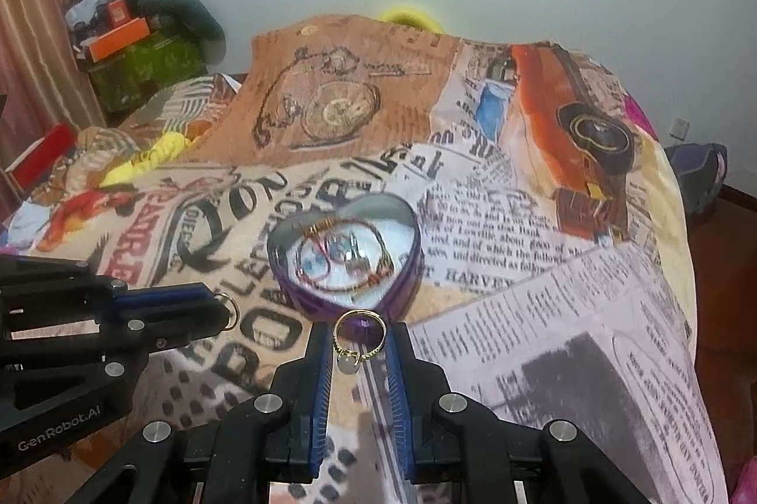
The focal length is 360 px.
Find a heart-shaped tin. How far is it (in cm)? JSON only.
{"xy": [353, 256], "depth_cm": 23.4}
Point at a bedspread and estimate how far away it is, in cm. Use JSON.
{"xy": [597, 303], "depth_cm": 20.4}
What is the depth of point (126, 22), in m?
1.093
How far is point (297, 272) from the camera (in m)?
0.234
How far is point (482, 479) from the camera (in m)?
0.054
